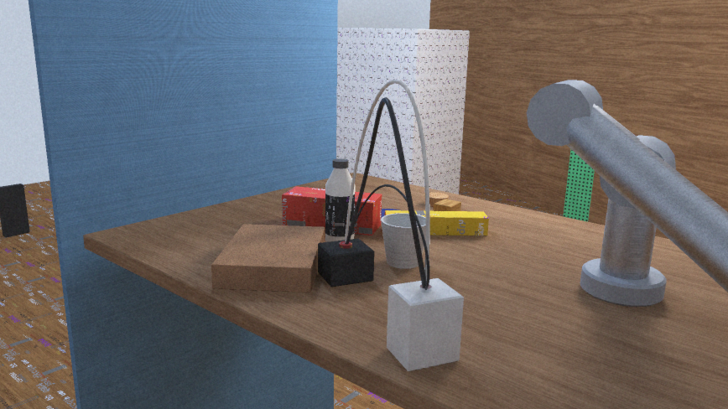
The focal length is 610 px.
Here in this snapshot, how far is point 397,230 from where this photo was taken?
40.33 inches

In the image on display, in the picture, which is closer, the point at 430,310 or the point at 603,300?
the point at 430,310

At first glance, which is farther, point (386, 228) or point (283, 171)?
point (283, 171)

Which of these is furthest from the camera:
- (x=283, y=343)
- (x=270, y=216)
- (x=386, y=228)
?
(x=270, y=216)

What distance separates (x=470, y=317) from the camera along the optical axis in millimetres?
877

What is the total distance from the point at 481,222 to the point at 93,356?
0.90 metres

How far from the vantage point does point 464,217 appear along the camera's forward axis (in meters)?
1.22

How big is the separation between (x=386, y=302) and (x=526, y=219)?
55.7 centimetres

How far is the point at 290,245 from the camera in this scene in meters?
1.03

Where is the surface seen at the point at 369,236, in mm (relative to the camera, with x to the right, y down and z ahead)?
(11, 64, 1213)

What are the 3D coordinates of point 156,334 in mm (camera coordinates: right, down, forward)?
(-499, 313, 1459)

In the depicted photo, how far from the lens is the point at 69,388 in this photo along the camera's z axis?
2.17 meters

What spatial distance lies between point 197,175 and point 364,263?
648mm

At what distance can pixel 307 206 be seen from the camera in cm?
123.9

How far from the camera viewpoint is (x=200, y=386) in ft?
5.24

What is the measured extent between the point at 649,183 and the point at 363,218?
55.8 centimetres

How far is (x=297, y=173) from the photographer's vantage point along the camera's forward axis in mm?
1715

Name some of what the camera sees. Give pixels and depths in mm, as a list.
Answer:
- bottle (338, 201): 1143 mm
- cup (401, 240): 1029 mm
- box (269, 259): 967 mm
